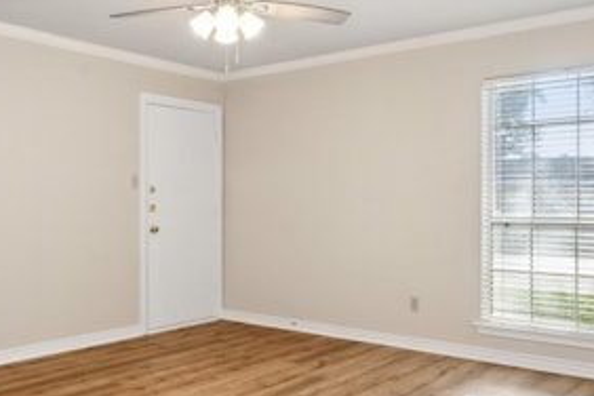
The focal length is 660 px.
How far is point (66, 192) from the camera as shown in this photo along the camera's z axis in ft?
16.9

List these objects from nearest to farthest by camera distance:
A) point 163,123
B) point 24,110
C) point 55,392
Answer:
point 55,392 < point 24,110 < point 163,123

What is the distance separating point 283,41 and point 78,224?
2.25 m

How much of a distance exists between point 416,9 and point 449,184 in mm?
1426

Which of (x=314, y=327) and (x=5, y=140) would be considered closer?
(x=5, y=140)

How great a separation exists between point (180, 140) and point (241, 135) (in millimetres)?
676

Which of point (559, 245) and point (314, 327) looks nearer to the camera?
point (559, 245)

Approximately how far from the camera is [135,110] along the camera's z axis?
5.73 metres

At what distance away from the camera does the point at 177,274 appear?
616cm

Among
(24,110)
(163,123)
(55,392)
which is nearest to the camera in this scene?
(55,392)

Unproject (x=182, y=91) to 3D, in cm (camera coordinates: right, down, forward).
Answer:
(-112, -103, 622)

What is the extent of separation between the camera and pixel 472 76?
522cm

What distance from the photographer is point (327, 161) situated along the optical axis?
598 cm

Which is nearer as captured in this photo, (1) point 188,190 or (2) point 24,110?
(2) point 24,110

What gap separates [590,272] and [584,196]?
1.70 ft

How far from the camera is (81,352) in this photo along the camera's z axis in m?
5.09

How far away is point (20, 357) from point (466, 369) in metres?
3.28

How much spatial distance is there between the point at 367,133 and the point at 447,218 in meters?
0.98

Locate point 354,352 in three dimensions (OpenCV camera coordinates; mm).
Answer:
(426, 1213, 5334)

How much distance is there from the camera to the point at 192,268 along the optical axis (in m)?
6.33

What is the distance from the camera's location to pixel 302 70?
6119mm

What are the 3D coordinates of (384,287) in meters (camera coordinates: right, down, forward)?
(0.70, 0.74, 5.65)

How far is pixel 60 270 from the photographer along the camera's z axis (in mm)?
5097
